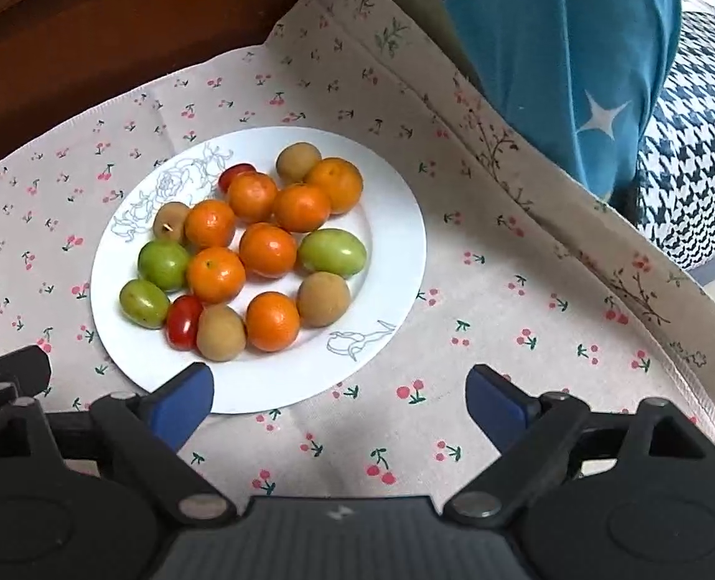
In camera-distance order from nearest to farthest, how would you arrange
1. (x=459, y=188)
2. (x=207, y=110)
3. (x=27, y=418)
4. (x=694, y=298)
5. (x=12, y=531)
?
1. (x=12, y=531)
2. (x=27, y=418)
3. (x=694, y=298)
4. (x=459, y=188)
5. (x=207, y=110)

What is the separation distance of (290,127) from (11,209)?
24.7 centimetres

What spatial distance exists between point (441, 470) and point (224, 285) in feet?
0.472

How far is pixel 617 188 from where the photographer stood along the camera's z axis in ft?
0.768

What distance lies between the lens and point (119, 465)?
6.9 centimetres

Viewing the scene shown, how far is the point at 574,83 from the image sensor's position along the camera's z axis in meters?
0.169

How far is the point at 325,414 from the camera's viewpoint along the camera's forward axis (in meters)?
0.222

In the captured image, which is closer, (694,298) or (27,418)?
(27,418)

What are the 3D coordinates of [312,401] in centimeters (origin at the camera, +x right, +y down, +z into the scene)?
(-2.2, 5.5, 22.5)

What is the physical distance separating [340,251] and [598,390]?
0.156 m

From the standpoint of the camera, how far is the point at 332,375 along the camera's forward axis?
0.718 feet

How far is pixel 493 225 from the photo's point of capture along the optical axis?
264mm

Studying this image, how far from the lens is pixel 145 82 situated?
1.267 feet

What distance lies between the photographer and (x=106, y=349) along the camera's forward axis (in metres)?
0.227

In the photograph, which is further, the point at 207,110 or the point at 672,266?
the point at 207,110

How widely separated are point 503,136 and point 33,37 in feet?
1.309

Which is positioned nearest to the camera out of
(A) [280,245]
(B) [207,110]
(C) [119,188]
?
(A) [280,245]

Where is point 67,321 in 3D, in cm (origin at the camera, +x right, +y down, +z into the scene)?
(-18.4, 2.3, 25.3)

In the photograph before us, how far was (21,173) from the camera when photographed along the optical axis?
323 millimetres

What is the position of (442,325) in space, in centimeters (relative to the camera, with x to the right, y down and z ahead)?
(4.4, 1.9, 24.1)

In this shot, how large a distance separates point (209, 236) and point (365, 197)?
0.096 metres

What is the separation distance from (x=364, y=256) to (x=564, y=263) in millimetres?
110
